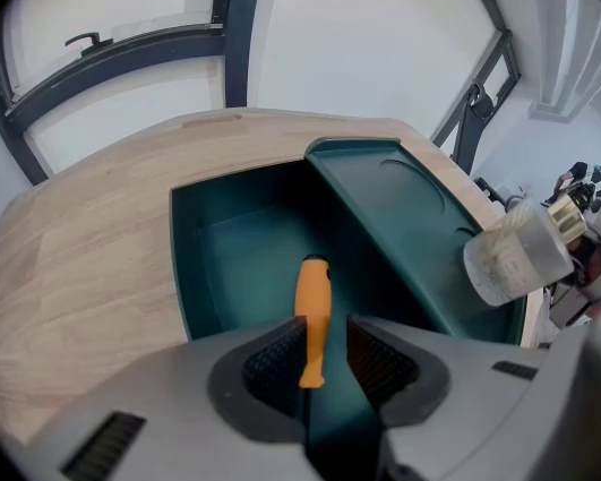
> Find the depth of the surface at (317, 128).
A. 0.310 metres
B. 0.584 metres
A
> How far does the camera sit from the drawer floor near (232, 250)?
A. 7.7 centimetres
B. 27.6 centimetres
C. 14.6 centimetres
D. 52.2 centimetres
C
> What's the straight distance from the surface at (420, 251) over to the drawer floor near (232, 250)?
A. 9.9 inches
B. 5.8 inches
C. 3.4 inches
B
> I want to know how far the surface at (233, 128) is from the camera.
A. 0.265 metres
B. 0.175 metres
A
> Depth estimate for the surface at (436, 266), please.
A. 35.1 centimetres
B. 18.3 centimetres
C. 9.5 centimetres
C
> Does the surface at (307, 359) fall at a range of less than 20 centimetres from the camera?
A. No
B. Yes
B
